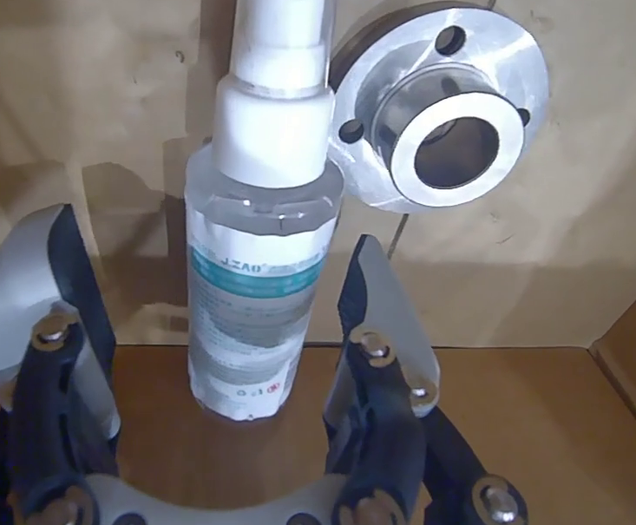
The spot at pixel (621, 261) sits 17.7 cm from the camera.
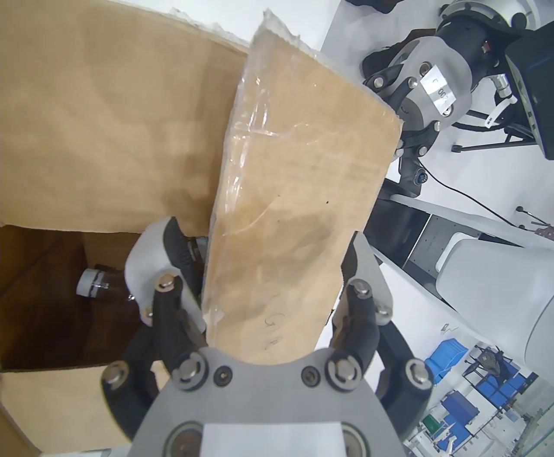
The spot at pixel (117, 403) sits 6.1 cm from the camera.
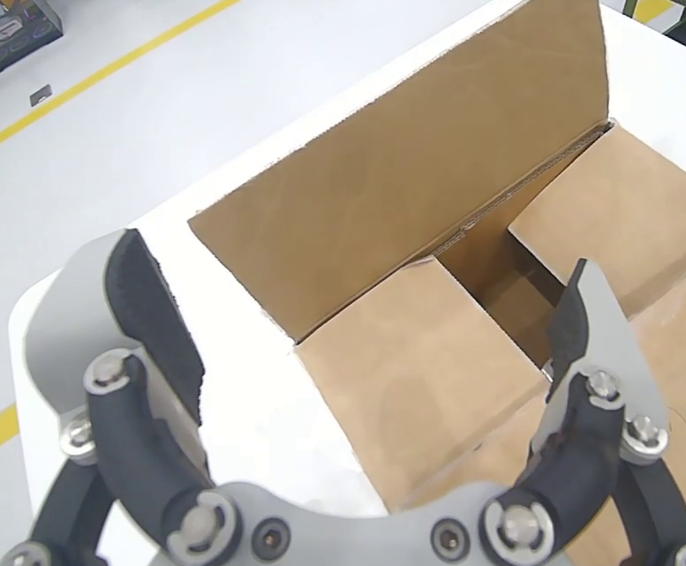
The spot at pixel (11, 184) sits 186.9 cm from the camera.
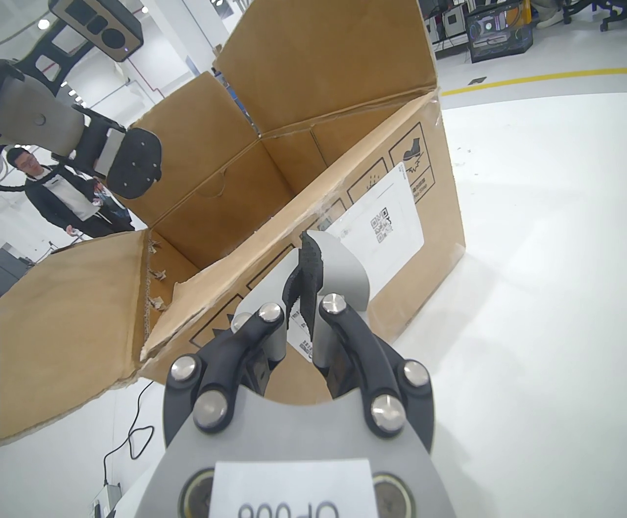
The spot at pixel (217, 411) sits 5.5 cm from the camera.
